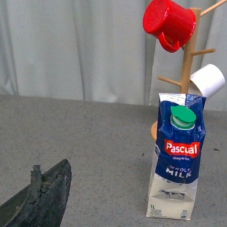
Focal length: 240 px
Distance of the milk @ (177,151) from the gripper fingertips (centimeters)? Reply in plain English. Approximately 19.8 cm.
The red mug @ (167,21): how far in front of the fingers, along the direction the hand points (centimeters)? Reply in plain English. About 34.9 cm along the axis.
From the gripper's perspective, how far above or below its aim is the red mug @ (167,21) (centimeters)? Reply in plain English. Just 2.1 cm up.
